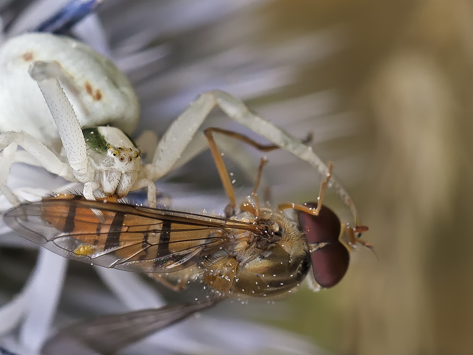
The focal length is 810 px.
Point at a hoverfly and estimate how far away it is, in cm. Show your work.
Position in the image: (200, 240)
Opposite edges: (7, 223), (368, 245)
Size in pixels = √((368 - 7)² + (245 - 223)²) = 362 px
True size ≈ 1.1 cm
Depth = focal length × true size / size in pixels = 810 × 1.1 / 362 = 2.5 cm
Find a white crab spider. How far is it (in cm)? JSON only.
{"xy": [81, 114], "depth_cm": 2.6}
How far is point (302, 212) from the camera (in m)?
0.025
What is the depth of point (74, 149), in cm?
2.4
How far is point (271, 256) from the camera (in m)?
0.024
